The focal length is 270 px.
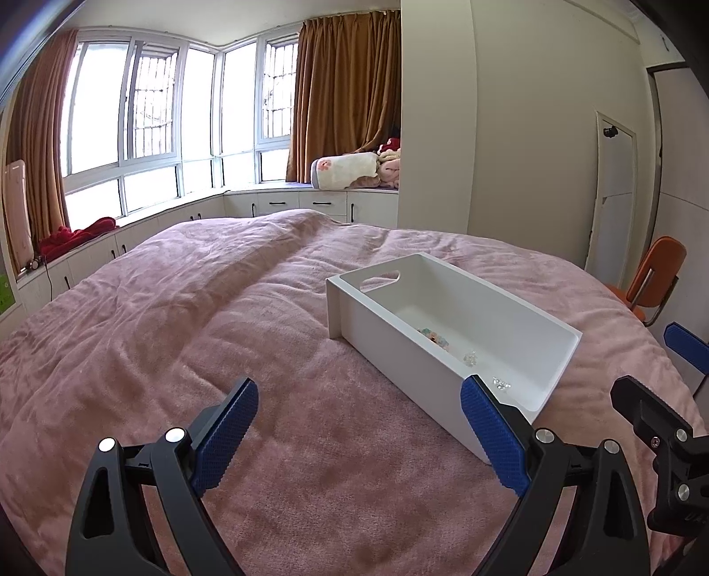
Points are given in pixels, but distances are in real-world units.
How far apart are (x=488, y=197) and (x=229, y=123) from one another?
2.638 m

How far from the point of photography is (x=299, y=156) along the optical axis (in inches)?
80.41

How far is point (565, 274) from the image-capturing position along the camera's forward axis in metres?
0.604

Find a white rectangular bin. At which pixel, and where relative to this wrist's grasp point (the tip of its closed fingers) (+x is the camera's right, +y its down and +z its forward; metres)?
[399, 349], offset (0.044, 0.011, 0.151)

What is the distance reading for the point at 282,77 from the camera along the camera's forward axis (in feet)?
6.477

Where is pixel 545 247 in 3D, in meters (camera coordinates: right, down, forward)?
(1.096, -0.337, 1.282)

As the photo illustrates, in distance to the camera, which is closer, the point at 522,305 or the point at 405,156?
the point at 522,305

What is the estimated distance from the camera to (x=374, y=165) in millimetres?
1579

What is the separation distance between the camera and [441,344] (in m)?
0.386

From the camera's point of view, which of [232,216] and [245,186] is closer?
[232,216]

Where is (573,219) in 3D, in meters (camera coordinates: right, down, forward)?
(1.257, -0.502, 1.154)

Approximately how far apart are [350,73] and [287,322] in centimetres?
227.4

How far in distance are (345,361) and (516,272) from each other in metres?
0.512

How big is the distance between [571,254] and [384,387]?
162.5 cm

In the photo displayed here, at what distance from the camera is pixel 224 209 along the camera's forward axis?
196.4cm

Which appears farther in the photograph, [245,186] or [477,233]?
[245,186]

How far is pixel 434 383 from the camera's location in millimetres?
249

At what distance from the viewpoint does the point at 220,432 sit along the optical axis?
0.071 meters
